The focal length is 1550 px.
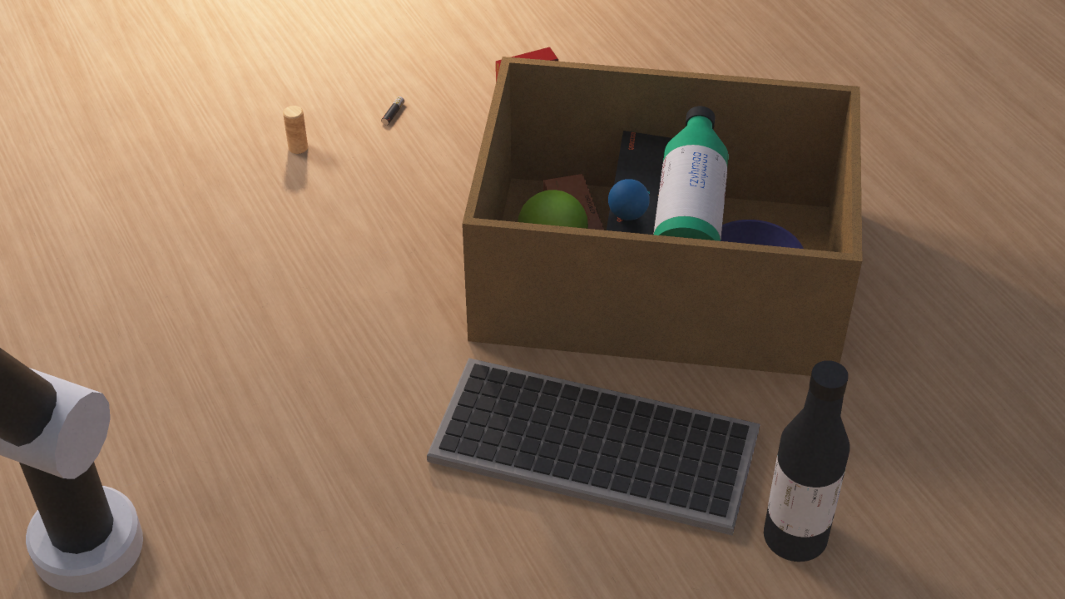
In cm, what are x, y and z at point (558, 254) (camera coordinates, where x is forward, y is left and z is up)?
(150.0, -2.5, 4.4)

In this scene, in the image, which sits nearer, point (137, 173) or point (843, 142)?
point (843, 142)

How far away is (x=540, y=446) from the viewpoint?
150.0 centimetres

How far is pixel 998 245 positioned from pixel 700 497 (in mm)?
501

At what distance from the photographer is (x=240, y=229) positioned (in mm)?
1727

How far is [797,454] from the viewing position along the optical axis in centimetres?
132.6

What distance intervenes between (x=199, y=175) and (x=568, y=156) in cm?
42.7

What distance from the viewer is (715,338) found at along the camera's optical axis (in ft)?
5.11

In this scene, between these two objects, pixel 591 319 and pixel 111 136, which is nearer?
pixel 591 319

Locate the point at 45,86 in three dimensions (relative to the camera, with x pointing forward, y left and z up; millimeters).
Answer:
(1898, 596, 260)

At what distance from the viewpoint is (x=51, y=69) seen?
1921 mm

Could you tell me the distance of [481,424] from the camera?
1.51 metres

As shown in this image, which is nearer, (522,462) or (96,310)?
(522,462)

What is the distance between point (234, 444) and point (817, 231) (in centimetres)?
67.6

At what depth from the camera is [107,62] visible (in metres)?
1.93

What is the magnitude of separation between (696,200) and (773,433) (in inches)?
9.51

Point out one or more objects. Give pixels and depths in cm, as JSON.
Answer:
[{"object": "keyboard", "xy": [597, 445], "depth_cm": 149.7}, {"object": "bottle", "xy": [693, 180], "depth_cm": 152.1}]

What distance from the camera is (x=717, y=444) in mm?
1498
